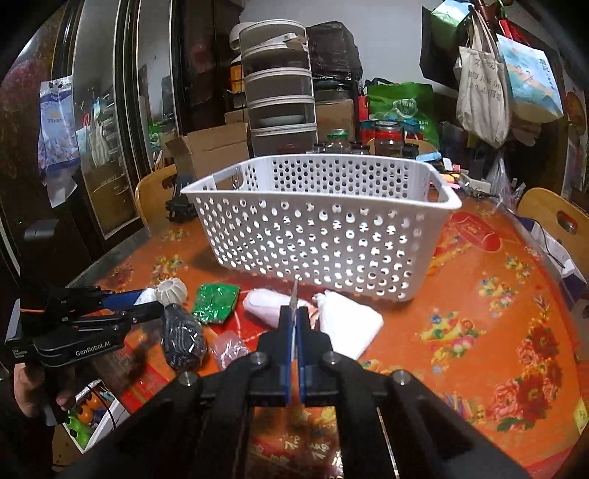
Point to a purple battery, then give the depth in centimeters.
No purple battery in view, so I can't say.
Please report the distance between the lens and the white cloth pouch located at [350, 324]. Round it.
Around 18 cm
